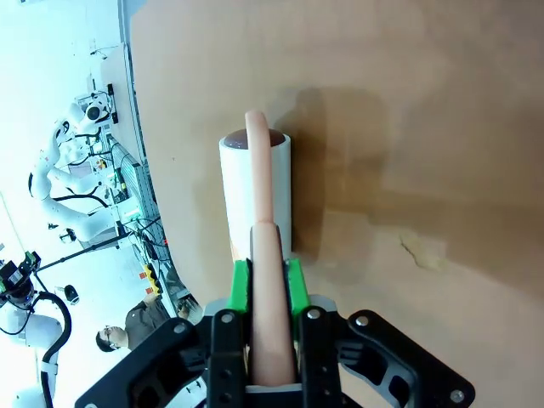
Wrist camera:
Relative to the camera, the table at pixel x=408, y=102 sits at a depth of 12.5cm.
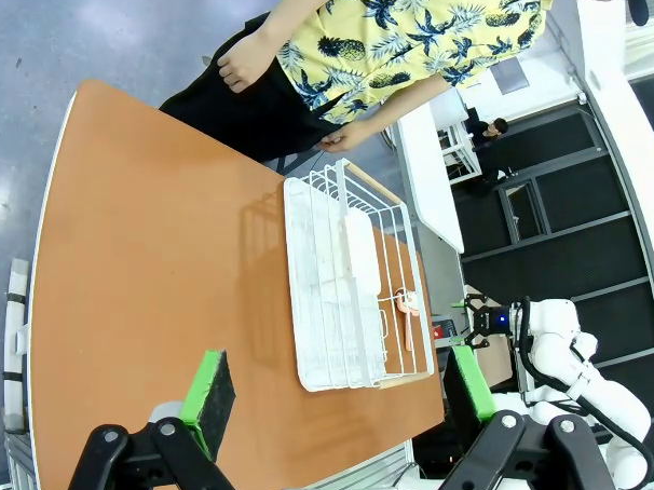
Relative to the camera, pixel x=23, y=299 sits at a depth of 91.9cm.
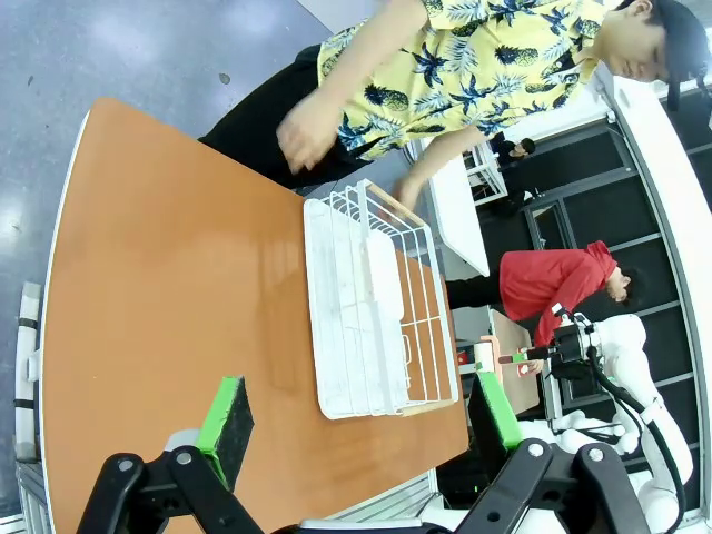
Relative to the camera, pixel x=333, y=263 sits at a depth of 80.5cm.
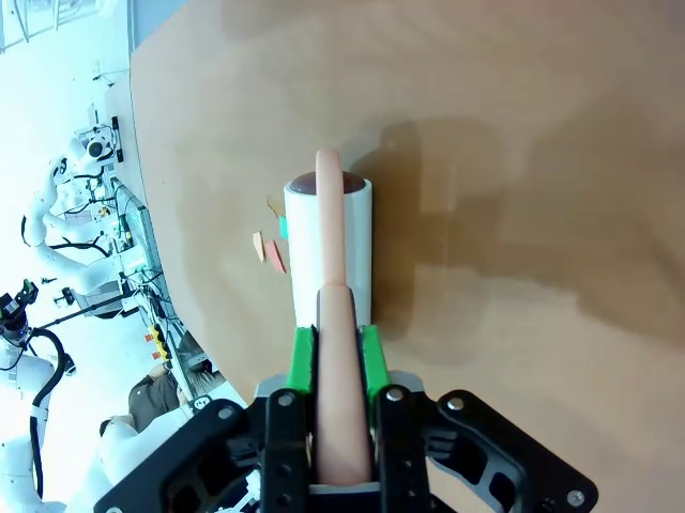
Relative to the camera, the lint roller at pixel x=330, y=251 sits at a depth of 16.1cm.
